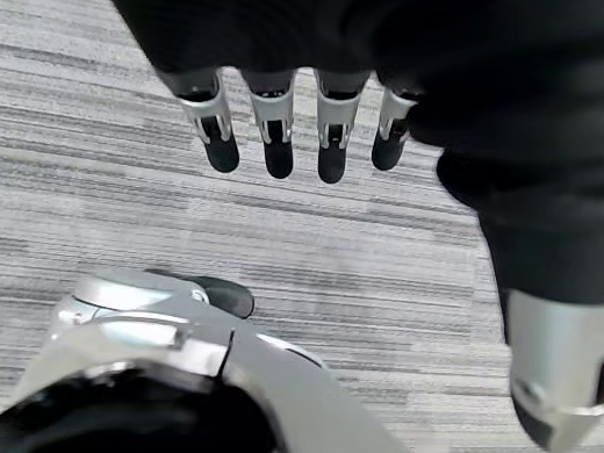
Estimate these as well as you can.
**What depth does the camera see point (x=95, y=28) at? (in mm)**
I'd say 602 mm.

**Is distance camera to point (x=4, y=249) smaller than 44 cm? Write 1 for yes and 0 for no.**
0

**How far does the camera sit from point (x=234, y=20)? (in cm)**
It's roughly 7.5 cm from the lens.

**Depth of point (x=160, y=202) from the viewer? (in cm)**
60.7 cm, roughly.

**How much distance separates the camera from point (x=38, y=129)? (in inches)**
Its depth is about 23.5 in.

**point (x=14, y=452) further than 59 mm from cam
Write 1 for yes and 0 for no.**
1

